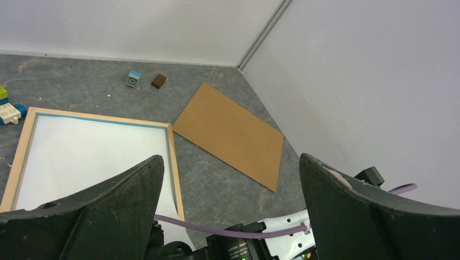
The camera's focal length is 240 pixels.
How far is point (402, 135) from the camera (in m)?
0.745
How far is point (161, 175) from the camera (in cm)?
14.5
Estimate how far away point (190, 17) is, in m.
0.816
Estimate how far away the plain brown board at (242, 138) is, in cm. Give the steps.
True size ≈ 40.5 cm
Opposite edges: (187, 105), (280, 161)
Size in the image = √((280 - 187)² + (161 - 105)²) = 109 px
Distance from the camera = focal length · true size / size in the image = 240 · 40.5 / 109 = 89.2 cm
